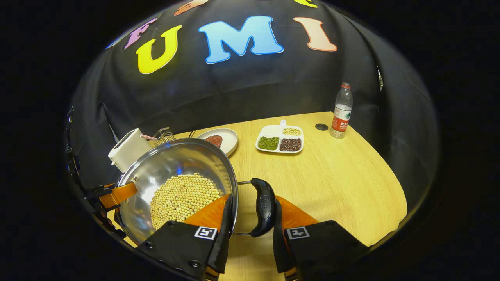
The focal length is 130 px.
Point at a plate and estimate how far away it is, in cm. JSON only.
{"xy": [271, 131], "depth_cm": 47.9}
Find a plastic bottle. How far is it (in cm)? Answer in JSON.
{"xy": [344, 96], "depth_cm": 29.3}
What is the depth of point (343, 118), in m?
0.331
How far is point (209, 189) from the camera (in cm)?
19.7
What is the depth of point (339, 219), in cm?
17.1
